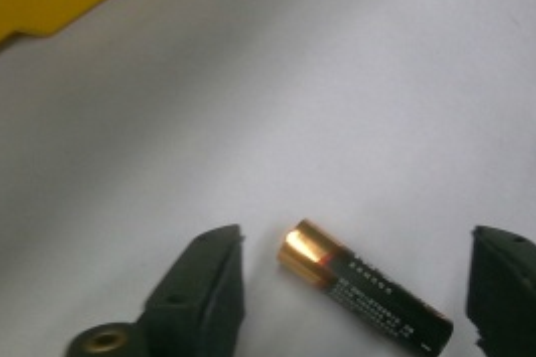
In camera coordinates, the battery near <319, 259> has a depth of 12 cm.
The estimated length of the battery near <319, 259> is 5 cm.
